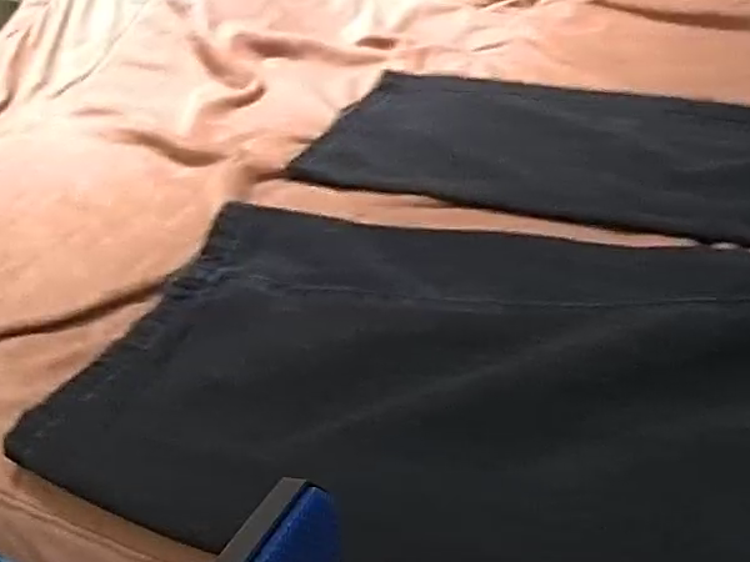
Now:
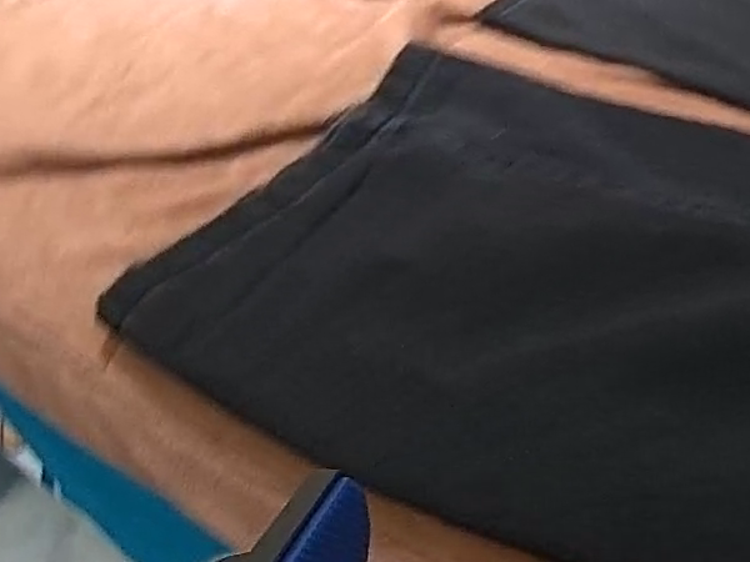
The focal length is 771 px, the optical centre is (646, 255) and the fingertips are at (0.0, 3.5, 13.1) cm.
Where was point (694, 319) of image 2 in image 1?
[448, 392]
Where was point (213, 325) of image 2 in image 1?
[91, 448]
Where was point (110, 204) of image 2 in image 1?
[5, 366]
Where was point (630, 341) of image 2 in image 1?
[397, 416]
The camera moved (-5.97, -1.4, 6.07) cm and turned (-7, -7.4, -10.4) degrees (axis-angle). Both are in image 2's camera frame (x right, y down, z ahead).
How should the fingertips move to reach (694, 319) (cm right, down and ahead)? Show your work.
Same point in image 1: (448, 392)
Lens distortion: small
With the camera's turn undone = (448, 392) rotated by (7, 7.4, 10.4) degrees = (540, 267)
Disparity in x = 540 - 694 = -154 px
Pixels from centre = 540 - 646 = -106 px
Depth = (focal length * move right - pixels from centre * move ahead) / disparity = (771 * (-5.97) - (-106) * 6.07) / (-154) = (-4602.87 - (-643.42)) / (-154) = -3959.45 / (-154) = 25.7 cm
Right of the camera = (x - centre x) * depth / focal length = (694 - 646) * 25.7 / 771 = 1.6 cm
Down from the camera = (y - centre y) * depth / focal length = (319 - 255) * 25.7 / 771 = 2.1 cm
From the fingertips = (right, down, depth) - fingertips = (1.6, 2.1, 25.7) - (0.0, 3.5, 13.1) = (1.6, -1.4, 12.6) cm
Would the fingertips close on that exact spot? no
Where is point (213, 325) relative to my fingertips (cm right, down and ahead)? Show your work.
Same point in image 1: (91, 448)
Lens distortion: too large to triangulate
Depth by eye ≈ 20.6 cm
Right of the camera ≈ -13.1 cm
Down from the camera ≈ 2.1 cm
From the fingertips = (right, down, depth) - fingertips = (-13.1, 2.1, 20.6) - (0.0, 3.5, 13.1) = (-13.1, -1.4, 7.5) cm
Would the fingertips close on that exact spot? no
